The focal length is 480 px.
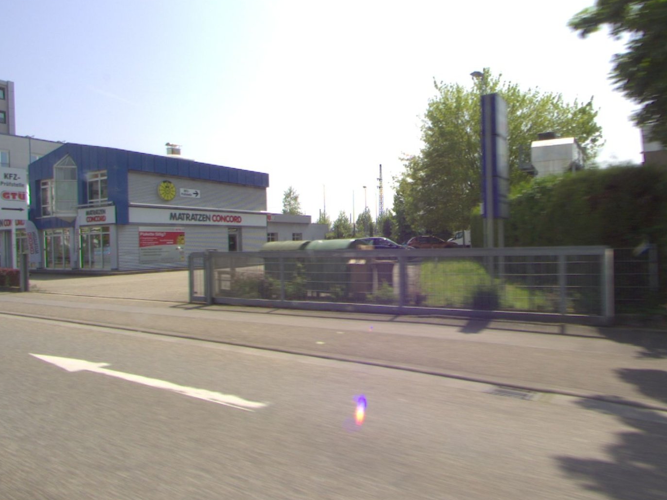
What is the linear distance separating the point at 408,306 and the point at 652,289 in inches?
168

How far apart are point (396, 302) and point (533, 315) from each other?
9.66 ft

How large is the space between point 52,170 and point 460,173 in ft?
82.2

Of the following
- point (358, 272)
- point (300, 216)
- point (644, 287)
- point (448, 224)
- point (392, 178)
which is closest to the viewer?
point (644, 287)

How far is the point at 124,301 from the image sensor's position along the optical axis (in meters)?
13.4

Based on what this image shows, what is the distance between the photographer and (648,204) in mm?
7348

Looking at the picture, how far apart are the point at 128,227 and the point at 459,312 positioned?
2381cm

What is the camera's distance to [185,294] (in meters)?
14.7

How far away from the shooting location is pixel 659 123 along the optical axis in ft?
25.1

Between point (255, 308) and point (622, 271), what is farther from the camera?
point (255, 308)

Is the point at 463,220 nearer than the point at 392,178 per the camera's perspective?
Yes

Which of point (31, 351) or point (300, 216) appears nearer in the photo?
point (31, 351)

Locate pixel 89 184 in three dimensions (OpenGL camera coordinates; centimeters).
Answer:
(-1405, 365, -2926)

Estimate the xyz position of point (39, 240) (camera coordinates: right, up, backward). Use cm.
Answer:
(-1830, 57, -3188)

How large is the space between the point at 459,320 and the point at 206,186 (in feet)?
87.8

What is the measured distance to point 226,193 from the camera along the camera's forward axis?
33628 millimetres

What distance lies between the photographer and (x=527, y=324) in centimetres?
759

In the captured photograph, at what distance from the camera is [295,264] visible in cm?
1174

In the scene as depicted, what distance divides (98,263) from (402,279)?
975 inches

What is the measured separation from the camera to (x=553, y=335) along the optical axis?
271 inches

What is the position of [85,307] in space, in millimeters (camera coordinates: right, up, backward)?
(-6198, -1383, -12688)

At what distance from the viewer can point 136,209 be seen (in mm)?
28219

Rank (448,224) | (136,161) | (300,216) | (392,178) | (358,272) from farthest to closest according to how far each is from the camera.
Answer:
(300,216), (392,178), (448,224), (136,161), (358,272)
